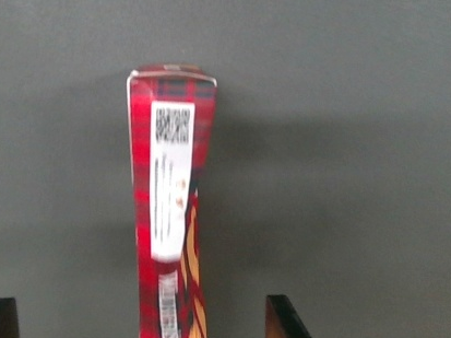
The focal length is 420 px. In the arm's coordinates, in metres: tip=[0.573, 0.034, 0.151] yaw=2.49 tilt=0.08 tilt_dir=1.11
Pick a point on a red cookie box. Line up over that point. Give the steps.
Red cookie box: at (169, 223)
Where the gripper would land: (143, 252)
Error right in the image: about 0.013 m
Error up in the image: about 0.015 m
Image right, in the arm's axes = (cos(yaw), sin(yaw)) = (cos(2.49), sin(2.49)) = (-0.795, 0.606)
Image up, in the arm's axes = (-sin(yaw), cos(yaw)) = (-0.606, -0.795)
Move = error right * image right + error up * image up = 0.013 * (-0.795, 0.606) + 0.015 * (-0.606, -0.795) = (-0.019, -0.004) m
New position = tip + move = (0.573, 0.034) + (-0.019, -0.004) = (0.554, 0.030) m
Length of the move = sqrt((-0.019)^2 + (-0.004)^2) = 0.019 m
Lined up already (within 0.02 m)? 0.019 < 0.02, so yes
